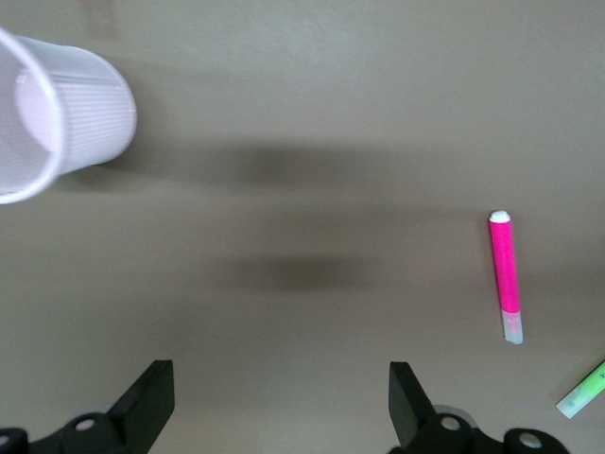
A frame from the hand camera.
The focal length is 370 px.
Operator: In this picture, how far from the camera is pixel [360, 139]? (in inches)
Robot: 11.0 inches
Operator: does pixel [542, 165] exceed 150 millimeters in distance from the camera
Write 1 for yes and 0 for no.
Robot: 1
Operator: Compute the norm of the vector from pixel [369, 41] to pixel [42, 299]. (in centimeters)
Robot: 34.1 centimeters
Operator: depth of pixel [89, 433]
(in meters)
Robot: 0.099 meters
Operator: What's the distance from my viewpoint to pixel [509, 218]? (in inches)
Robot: 12.0 inches
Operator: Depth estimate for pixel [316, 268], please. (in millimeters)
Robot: 316 millimeters
